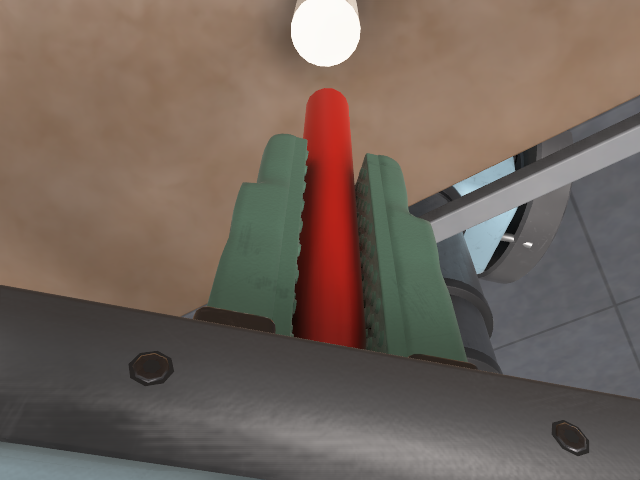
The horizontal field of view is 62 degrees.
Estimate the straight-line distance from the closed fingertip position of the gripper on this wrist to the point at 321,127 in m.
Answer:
0.02

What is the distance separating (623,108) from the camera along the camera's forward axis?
3.852 feet

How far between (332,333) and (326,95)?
0.383 ft

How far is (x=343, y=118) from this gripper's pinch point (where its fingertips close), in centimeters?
3.4

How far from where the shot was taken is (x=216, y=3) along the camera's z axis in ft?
1.03

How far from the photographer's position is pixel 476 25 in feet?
1.04

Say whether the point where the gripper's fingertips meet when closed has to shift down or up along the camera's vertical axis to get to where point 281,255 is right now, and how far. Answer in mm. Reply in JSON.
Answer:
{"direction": "down", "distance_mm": 21}

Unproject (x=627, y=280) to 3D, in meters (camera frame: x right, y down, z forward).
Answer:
(0.842, 0.111, 1.459)

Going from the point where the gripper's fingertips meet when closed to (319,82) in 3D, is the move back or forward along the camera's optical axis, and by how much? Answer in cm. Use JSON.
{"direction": "forward", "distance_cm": 18.9}

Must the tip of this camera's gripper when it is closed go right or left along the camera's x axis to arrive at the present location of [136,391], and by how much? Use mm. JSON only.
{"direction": "left", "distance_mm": 22}

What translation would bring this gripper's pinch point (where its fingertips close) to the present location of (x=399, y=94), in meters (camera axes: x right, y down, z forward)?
(0.049, -0.076, 0.193)

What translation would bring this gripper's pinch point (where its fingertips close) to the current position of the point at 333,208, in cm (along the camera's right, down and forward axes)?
(0.1, 1.1, -2.5)

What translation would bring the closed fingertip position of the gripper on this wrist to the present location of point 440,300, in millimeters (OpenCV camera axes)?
(20, 30, -51)

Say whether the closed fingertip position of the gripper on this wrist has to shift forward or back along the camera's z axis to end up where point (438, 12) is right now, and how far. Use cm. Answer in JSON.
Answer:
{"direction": "forward", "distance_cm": 16.3}

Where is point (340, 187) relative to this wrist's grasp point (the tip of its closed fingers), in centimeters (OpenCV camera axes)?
(0.3, 0.5, -1.5)

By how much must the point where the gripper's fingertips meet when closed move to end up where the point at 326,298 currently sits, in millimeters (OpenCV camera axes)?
(-1, 29, -51)

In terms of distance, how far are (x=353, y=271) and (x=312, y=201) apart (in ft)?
0.09

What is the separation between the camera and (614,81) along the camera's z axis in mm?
337

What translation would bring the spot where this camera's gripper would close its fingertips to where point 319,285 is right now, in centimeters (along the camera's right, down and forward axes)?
(-0.3, 2.7, -4.8)
